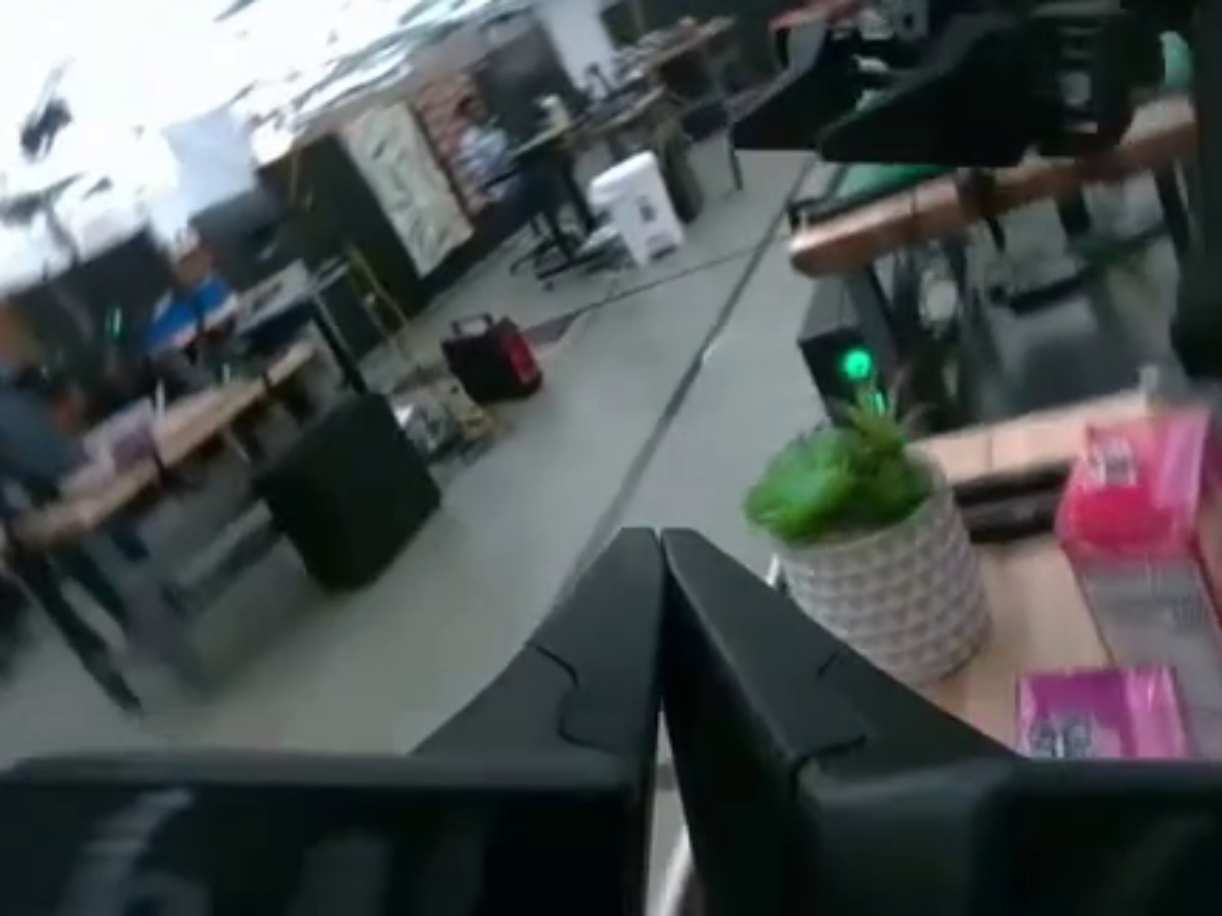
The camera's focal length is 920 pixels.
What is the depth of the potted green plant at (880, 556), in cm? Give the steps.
Physical span ≈ 19.3 cm
Opposite edges: (802, 434), (952, 668)
Span in pixels = √((952 − 802)² + (668 − 434)²) = 278 px
Distance = focal length × physical span ÷ span in pixels = 920 × 19.3 ÷ 278 = 63.9 cm
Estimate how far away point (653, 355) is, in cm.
464.7
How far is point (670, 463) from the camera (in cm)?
347.9
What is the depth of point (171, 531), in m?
3.85
